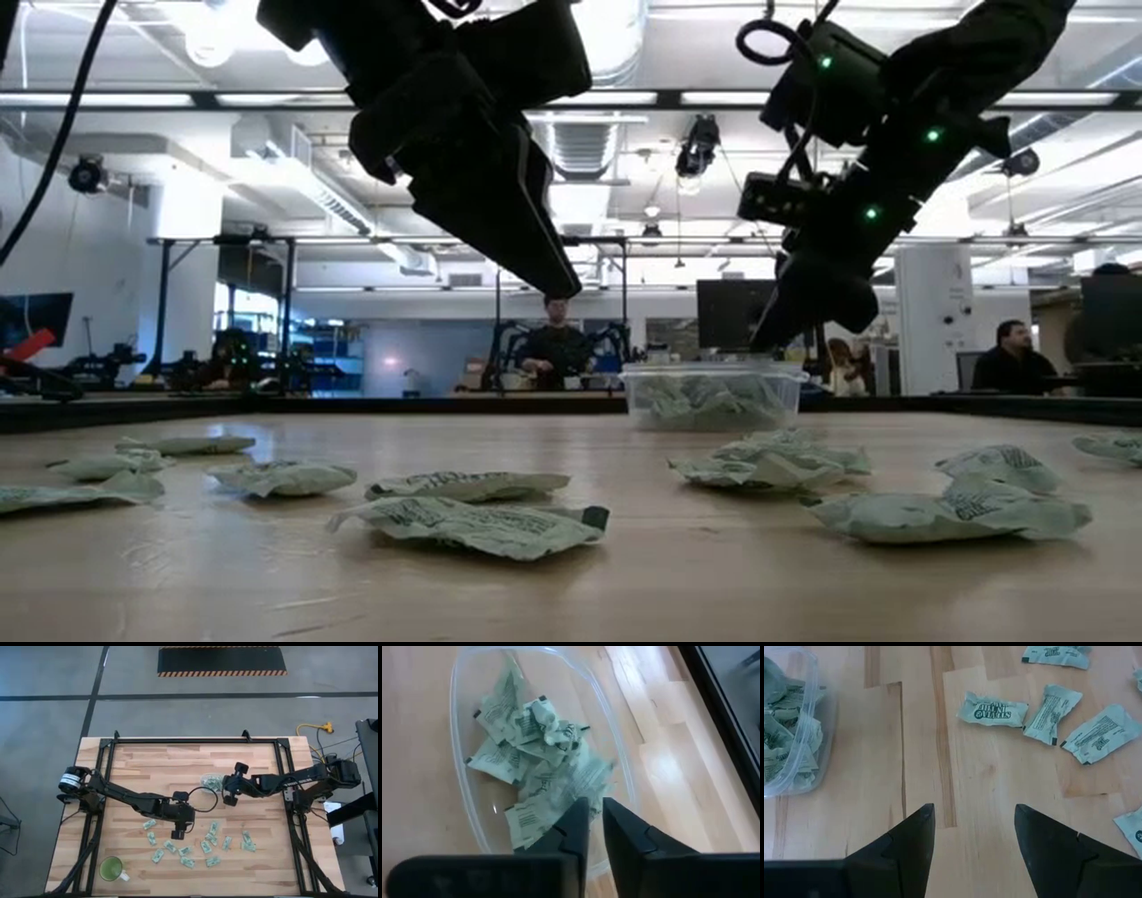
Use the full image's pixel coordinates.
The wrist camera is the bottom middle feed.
end effector to the blurred sachet at column 591, row 776 axial (inches):
1.4
